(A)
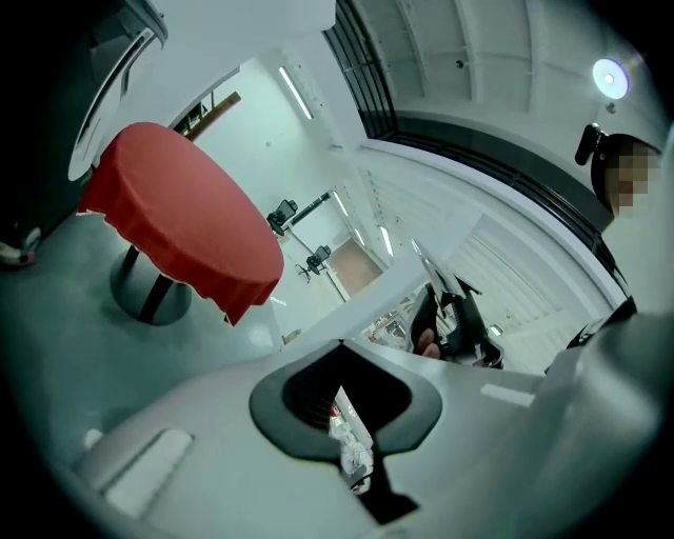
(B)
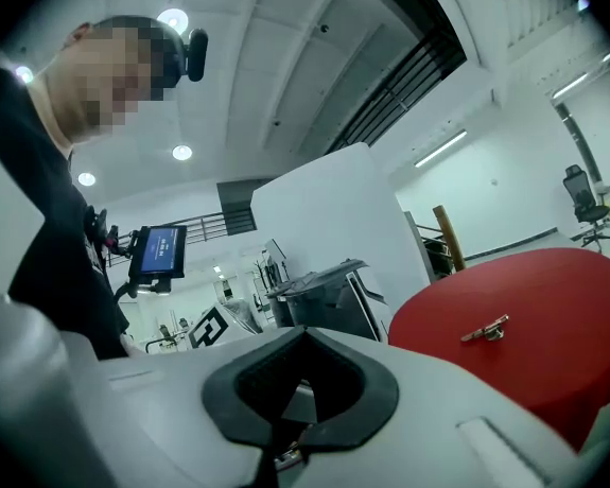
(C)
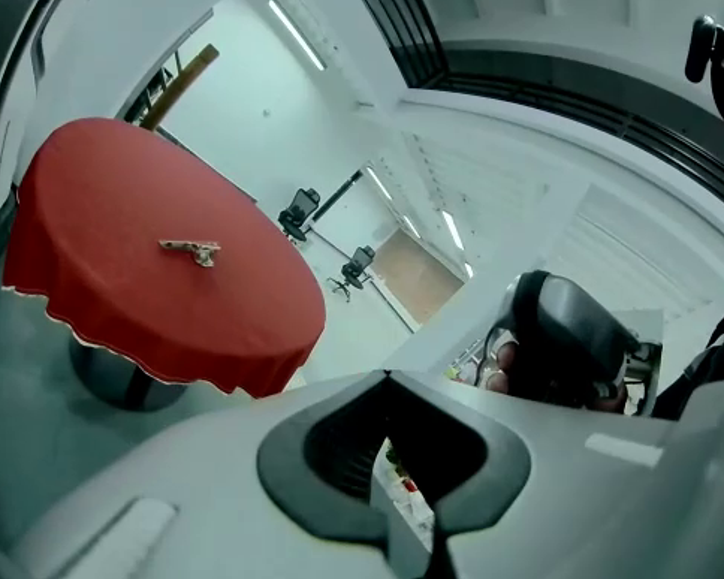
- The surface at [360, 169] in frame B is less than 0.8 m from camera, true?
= no
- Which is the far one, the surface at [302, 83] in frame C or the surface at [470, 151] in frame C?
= surface at [302, 83] in frame C
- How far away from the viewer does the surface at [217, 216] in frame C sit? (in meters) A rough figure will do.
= 0.7
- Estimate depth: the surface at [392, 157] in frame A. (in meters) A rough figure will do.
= 2.1
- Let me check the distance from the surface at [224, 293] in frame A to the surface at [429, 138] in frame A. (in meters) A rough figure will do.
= 3.8
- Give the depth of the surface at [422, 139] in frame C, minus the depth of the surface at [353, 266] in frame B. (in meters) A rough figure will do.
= 1.7
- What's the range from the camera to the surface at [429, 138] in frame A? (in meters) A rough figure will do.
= 2.3
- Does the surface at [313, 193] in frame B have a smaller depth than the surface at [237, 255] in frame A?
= no
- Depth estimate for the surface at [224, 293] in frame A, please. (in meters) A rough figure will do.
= 0.4
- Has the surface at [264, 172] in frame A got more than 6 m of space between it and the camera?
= no
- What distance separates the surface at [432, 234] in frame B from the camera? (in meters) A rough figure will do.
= 2.7
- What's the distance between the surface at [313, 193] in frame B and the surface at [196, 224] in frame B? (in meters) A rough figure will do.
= 3.9
